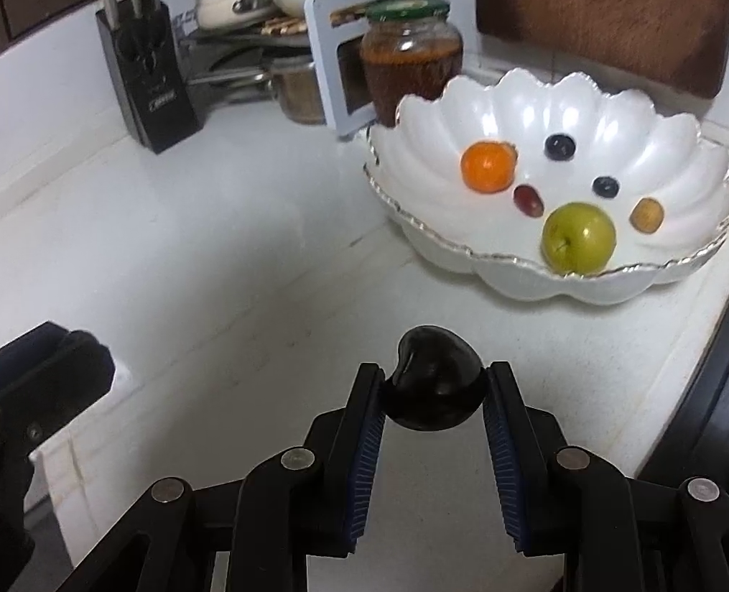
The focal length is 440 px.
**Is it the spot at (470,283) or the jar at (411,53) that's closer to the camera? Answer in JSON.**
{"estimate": "spot at (470,283)"}

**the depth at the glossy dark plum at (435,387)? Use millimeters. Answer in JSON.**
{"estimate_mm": 111}

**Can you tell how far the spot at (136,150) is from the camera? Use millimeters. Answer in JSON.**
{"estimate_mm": 615}

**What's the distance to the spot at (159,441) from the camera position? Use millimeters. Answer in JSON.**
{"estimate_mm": 253}

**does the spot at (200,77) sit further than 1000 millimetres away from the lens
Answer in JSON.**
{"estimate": false}

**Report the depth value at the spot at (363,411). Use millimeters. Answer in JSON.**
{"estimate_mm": 101}

